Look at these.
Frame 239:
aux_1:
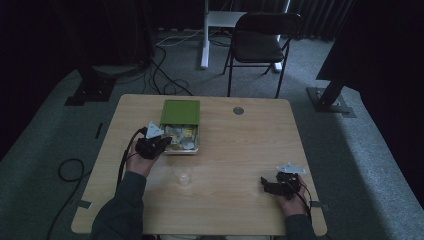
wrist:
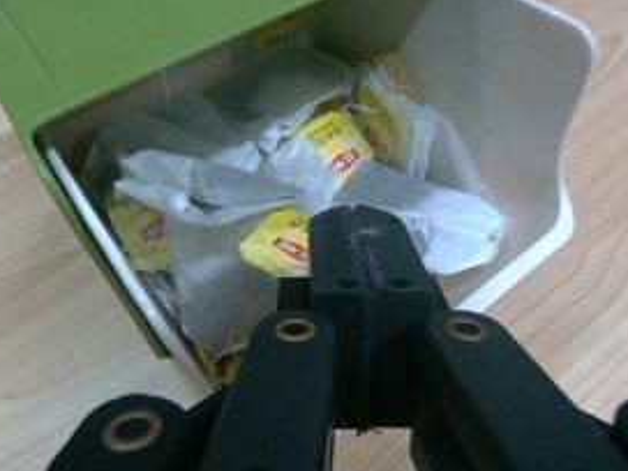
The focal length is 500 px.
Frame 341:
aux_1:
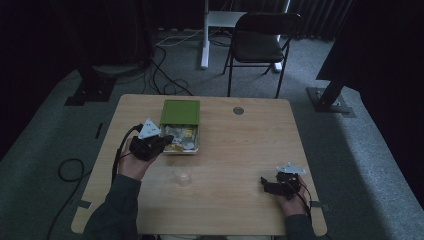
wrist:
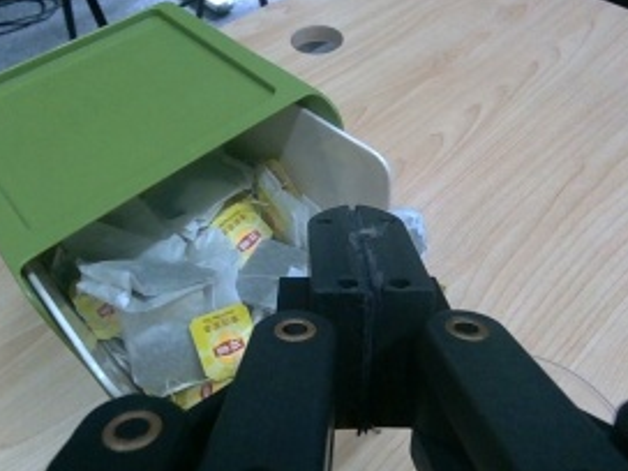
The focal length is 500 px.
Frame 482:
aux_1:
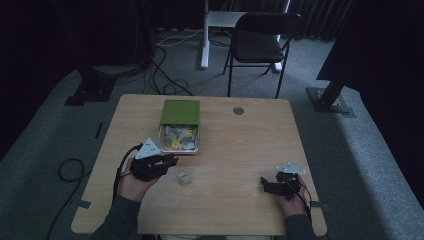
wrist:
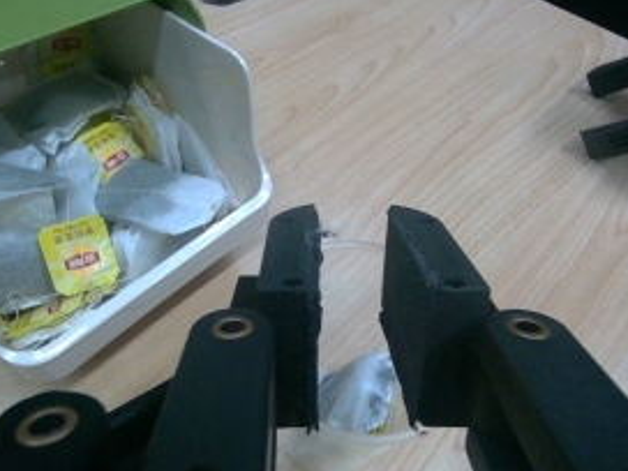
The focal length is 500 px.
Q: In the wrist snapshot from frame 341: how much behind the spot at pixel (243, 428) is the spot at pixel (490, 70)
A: 38.3 cm
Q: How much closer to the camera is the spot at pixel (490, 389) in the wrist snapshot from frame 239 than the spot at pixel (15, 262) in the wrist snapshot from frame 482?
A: 15.2 cm
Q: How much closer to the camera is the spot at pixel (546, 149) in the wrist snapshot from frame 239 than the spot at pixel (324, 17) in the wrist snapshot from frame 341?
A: 33.8 cm
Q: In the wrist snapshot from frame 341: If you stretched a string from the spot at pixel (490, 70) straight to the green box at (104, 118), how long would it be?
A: 34.3 cm
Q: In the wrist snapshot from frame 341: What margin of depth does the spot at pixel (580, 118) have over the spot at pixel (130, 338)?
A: 16.9 cm
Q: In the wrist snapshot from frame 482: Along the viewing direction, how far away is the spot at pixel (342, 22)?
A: 45.2 cm
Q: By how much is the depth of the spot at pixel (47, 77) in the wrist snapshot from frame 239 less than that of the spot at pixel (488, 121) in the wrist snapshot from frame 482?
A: 26.6 cm
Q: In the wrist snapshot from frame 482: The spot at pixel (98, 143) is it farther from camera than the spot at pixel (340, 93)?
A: no
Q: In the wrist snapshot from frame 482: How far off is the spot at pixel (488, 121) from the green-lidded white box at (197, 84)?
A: 23.9 cm
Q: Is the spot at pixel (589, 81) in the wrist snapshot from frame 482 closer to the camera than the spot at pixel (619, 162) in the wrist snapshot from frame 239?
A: no
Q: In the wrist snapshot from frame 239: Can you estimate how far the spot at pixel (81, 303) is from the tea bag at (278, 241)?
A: 11.5 cm
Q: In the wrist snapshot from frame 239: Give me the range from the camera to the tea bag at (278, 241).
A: 16.7 cm
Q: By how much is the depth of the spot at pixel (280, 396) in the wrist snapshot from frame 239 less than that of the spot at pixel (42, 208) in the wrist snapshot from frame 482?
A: 15.2 cm
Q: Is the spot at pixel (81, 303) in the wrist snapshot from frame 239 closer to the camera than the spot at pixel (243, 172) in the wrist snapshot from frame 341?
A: yes
